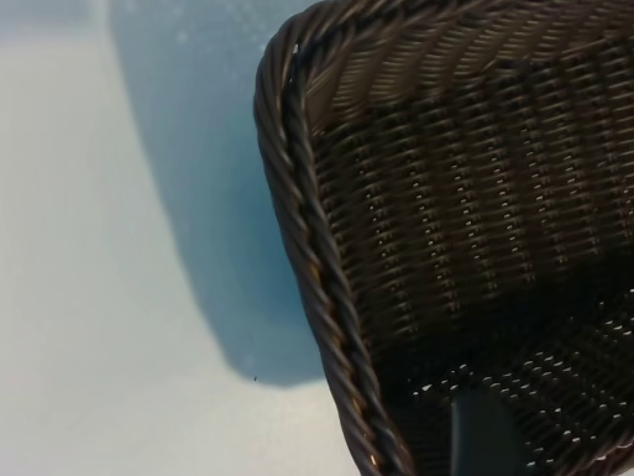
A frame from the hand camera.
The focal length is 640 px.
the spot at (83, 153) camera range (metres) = 0.291
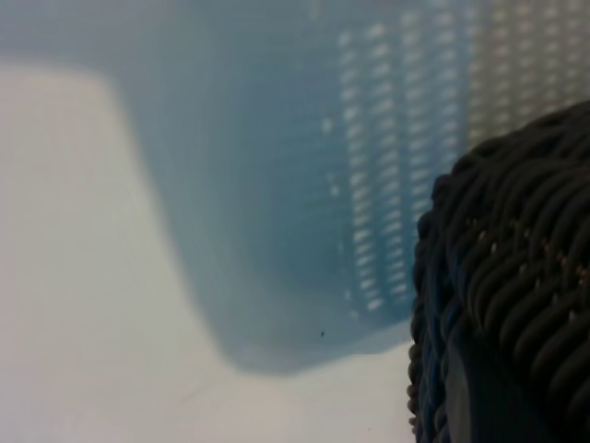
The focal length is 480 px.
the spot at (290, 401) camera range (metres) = 0.268
